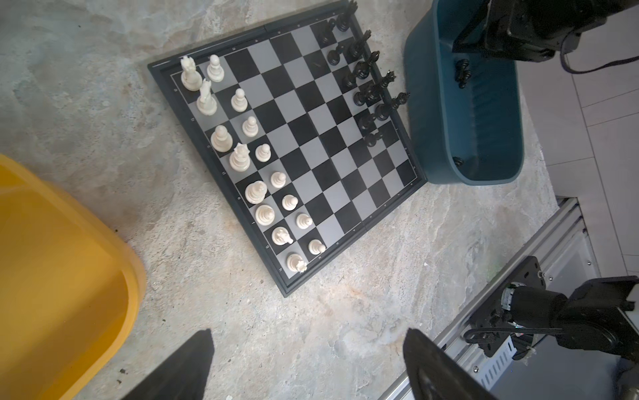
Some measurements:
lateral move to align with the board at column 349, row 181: 55 mm right
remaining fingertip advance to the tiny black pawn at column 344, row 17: 282 mm
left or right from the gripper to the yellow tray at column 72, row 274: left
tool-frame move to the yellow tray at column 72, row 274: 202 mm left, 41 mm down, 91 mm forward
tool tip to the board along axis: 202 mm
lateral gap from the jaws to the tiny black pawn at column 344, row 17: 50 mm right
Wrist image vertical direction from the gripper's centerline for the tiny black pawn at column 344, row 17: up
